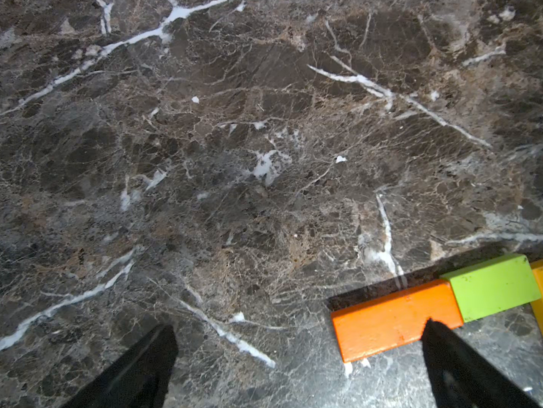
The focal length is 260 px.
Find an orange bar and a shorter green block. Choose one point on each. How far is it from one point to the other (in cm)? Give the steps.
Orange bar: pixel (381, 324), depth ~ 18.0 cm
Shorter green block: pixel (492, 286), depth ~ 18.3 cm
Difference across the image ~ 8.5 cm
Depth difference = 18.3 - 18.0 = 0.3 cm
Total distance = sqrt(difference across the image**2 + depth difference**2) = sqrt(8.5**2 + 0.3**2) = 8.5 cm
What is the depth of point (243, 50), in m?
0.233
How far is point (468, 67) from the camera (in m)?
0.230
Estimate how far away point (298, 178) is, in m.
0.213
